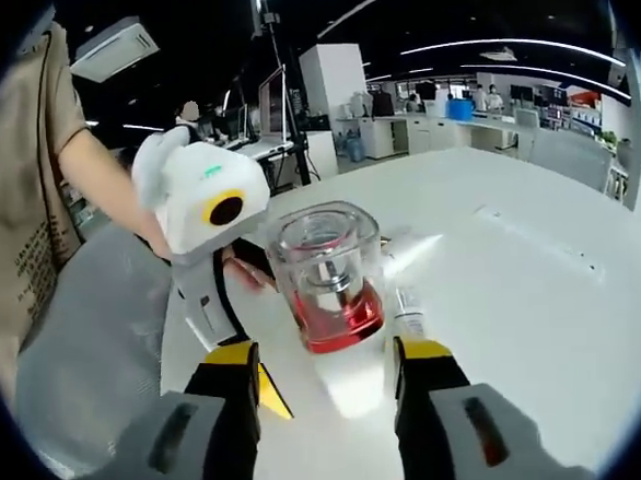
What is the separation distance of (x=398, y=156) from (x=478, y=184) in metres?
3.314

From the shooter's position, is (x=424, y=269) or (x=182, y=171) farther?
(x=424, y=269)

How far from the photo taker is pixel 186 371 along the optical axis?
0.202 meters

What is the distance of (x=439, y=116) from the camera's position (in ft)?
7.198

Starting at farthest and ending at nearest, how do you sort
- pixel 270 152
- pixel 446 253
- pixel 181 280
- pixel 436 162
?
1. pixel 436 162
2. pixel 270 152
3. pixel 446 253
4. pixel 181 280

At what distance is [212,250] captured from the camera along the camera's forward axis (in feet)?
0.471

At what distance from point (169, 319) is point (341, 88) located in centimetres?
465.0

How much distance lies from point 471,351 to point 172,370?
32.9cm

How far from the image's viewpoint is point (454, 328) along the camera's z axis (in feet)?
0.632

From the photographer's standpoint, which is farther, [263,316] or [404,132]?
[404,132]

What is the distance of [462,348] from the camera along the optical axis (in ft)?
0.562

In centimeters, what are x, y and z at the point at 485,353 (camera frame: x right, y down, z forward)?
(15.5, 10.8, 15.7)

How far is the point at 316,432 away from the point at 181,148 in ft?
0.746

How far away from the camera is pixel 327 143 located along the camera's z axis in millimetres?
2039

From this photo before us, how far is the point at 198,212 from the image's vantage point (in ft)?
0.367

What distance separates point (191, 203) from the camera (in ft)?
0.352

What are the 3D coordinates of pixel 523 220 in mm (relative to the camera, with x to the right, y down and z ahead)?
(382, -37, 308)

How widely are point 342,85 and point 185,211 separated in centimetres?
469.3

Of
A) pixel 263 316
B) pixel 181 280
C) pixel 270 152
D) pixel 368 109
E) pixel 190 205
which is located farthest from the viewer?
pixel 368 109

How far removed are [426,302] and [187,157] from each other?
258mm

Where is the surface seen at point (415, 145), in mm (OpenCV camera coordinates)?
(1224, -1227, 2638)

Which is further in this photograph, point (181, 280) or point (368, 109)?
point (368, 109)

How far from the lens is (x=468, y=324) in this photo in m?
0.191
